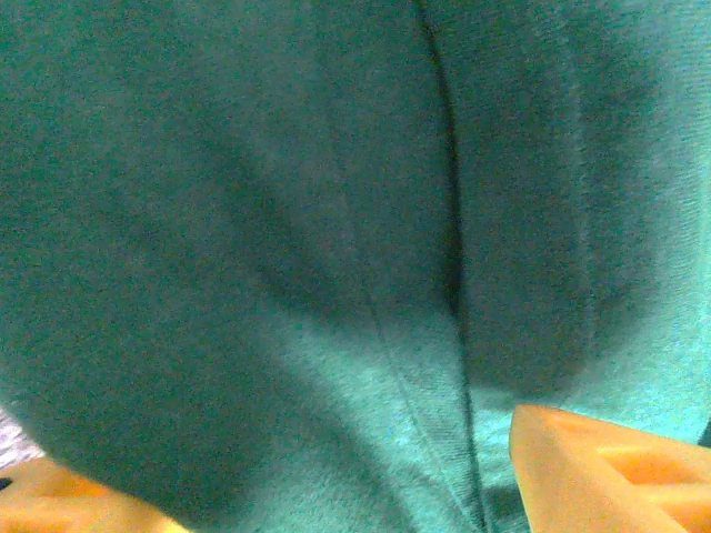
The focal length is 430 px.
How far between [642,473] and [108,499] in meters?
0.082

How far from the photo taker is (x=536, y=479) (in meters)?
0.081

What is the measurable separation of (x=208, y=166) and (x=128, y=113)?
0.015m

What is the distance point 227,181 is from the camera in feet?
0.249

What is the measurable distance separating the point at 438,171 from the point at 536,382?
5.3cm

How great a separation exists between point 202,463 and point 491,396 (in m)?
0.062

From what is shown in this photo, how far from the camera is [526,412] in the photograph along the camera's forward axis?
86 millimetres

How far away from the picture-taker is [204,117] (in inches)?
2.89

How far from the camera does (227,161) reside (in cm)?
7.5

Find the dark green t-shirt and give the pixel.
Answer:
(278, 222)

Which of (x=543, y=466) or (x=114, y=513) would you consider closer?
(x=114, y=513)

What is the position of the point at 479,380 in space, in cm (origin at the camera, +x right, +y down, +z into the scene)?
(2.7, 2.5, 9.6)

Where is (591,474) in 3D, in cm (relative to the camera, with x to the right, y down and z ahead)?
(3.4, 3.1, 6.3)

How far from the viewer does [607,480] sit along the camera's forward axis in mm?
61

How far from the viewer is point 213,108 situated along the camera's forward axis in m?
0.073

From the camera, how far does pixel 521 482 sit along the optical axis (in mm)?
88
